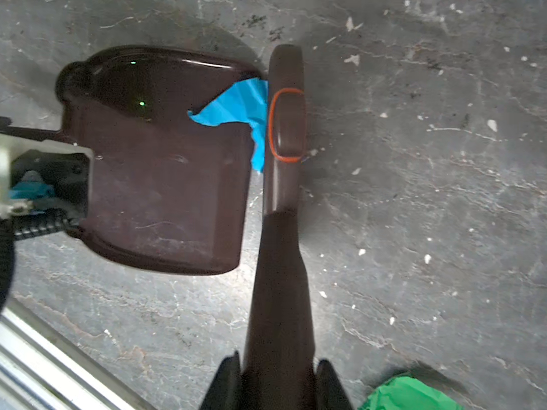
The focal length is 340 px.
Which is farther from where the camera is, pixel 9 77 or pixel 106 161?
pixel 9 77

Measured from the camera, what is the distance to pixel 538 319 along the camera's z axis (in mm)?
262

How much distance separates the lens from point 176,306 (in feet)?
1.045

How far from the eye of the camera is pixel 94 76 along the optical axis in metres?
0.254

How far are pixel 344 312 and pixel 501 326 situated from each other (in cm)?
12.0

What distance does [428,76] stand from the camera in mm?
246

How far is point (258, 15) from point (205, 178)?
13.0 centimetres

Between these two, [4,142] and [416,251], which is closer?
[4,142]

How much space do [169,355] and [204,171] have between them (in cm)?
17.0

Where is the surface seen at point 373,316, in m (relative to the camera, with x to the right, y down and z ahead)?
(0.082, 0.085, 0.286)

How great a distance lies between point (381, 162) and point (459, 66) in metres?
0.085

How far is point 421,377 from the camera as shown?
288 mm

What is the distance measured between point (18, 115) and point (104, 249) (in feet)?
0.488

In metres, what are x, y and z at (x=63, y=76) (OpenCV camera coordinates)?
(-0.152, -0.088, 0.240)

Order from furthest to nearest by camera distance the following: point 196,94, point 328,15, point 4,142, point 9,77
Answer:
1. point 9,77
2. point 196,94
3. point 328,15
4. point 4,142

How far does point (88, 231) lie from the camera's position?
29.3 centimetres

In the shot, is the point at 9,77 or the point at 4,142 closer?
the point at 4,142

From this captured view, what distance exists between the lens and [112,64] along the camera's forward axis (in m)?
0.260

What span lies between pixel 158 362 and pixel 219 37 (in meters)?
0.283

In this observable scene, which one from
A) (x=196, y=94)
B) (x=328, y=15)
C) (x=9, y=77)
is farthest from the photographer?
(x=9, y=77)

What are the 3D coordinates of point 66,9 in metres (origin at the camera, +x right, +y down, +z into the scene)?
(-0.182, -0.161, 0.288)

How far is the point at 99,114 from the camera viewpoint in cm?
26.7

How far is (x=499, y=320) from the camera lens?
268 mm
